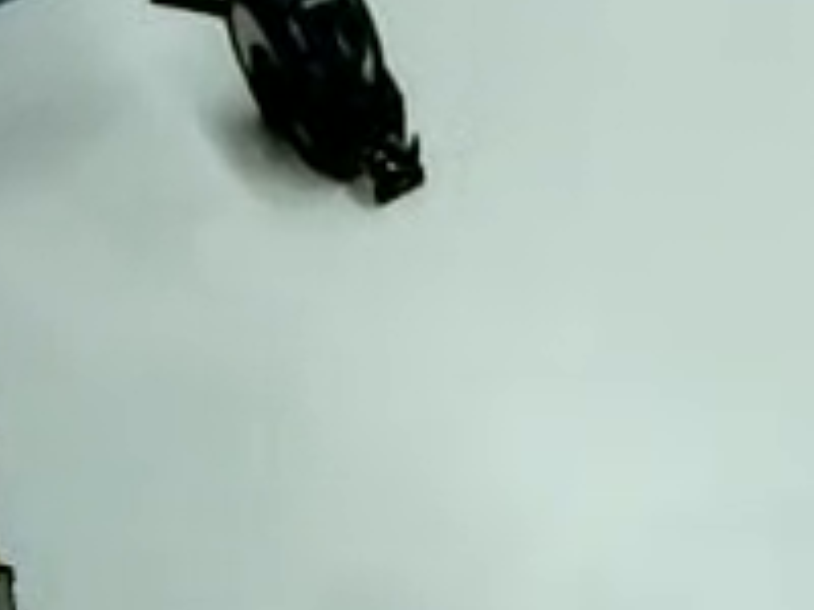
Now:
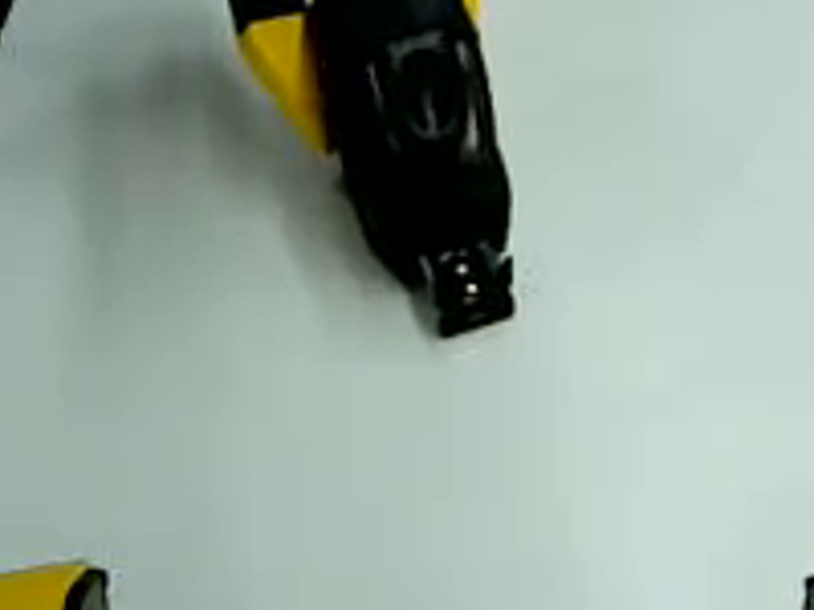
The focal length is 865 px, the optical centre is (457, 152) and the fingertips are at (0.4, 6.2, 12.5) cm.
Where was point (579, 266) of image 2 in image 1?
[456, 218]
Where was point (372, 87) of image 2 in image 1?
[294, 33]
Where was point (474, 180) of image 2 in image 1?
[376, 93]
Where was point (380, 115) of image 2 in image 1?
[303, 52]
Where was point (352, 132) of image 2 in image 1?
[280, 73]
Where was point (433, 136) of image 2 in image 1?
[346, 56]
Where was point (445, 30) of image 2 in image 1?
out of view
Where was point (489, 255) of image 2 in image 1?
[398, 143]
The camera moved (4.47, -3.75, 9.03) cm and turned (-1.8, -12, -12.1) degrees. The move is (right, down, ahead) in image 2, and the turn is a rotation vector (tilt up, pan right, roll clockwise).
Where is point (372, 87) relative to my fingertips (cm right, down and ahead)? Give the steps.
Match in image 1: (294, 33)
Lens distortion: small
With the camera's turn undone = (294, 33) rotated by (1.8, 12, 12.1) degrees = (506, -5)
Parallax in x = 506 - 372 = 134 px
Pixels from centre = 506 - 457 = 49 px
Depth = (focal length * move right - pixels from centre * move ahead) / parallax = (865 * 4.47 - 49 * 9.03) / 134 = (3866.55 - 442.47) / 134 = 3424.08 / 134 = 25.6 cm
Right of the camera = (x - centre x) * depth / focal length = (372 - 457) * 25.6 / 865 = -2.5 cm
Down from the camera = (y - centre y) * depth / focal length = (87 - 152) * 25.6 / 865 = -1.9 cm
Offset = (right, down, depth) - fingertips = (-2.5, -1.9, 25.6) - (0.4, 6.2, 12.5) = (-2.9, -8.1, 13.1) cm
Would closing now pinch that exact spot? no
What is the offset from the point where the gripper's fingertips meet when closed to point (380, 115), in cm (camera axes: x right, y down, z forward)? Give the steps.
Match in image 1: (303, 52)
Lens distortion: small
With the camera's turn undone = (303, 52) rotated by (1.8, 12, 12.1) degrees = (511, 15)
Parallax in x = 511 - 380 = 131 px
Pixels from centre = 511 - 457 = 54 px
Depth = (focal length * move right - pixels from centre * move ahead) / parallax = (865 * 4.47 - 54 * 9.03) / 131 = (3866.55 - 487.62) / 131 = 3378.93 / 131 = 25.8 cm
Right of the camera = (x - centre x) * depth / focal length = (380 - 457) * 25.8 / 865 = -2.3 cm
Down from the camera = (y - centre y) * depth / focal length = (115 - 152) * 25.8 / 865 = -1.1 cm
Offset = (right, down, depth) - fingertips = (-2.3, -1.1, 25.8) - (0.4, 6.2, 12.5) = (-2.7, -7.3, 13.3) cm
Would closing now pinch that exact spot? no
